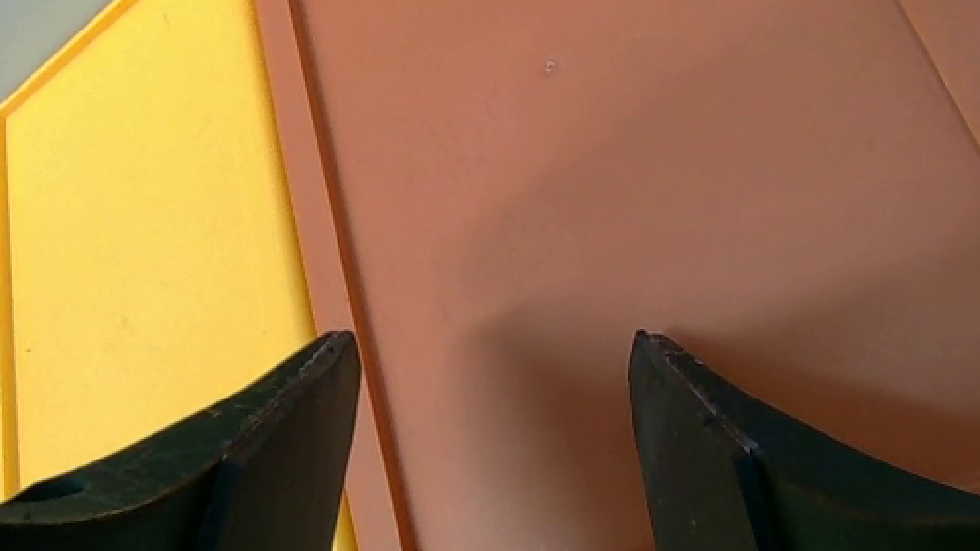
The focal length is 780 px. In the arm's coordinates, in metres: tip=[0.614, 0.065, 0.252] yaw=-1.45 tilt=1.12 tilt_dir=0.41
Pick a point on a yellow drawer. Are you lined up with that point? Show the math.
Yellow drawer: at (146, 282)
Spot straight below the gripper: (528, 350)
Error right in the image ≈ -0.138 m
Error up in the image ≈ 0.025 m
Image right, in the arm's axes = (cos(yaw), sin(yaw)) = (cos(-1.45), sin(-1.45)) = (0.121, -0.993)
Image up, in the arm's axes = (-sin(yaw), cos(yaw)) = (0.993, 0.121)
Move = error right × image right + error up × image up = -0.138 × (0.121, -0.993) + 0.025 × (0.993, 0.121) = (0.008, 0.140) m
Goal = tip + move = (0.614, 0.065) + (0.008, 0.140) = (0.622, 0.205) m
Distance to move = √(0.008² + 0.140²) = 0.140 m
Lined up (within 0.02 m)? 0.140 ≥ 0.02, so no
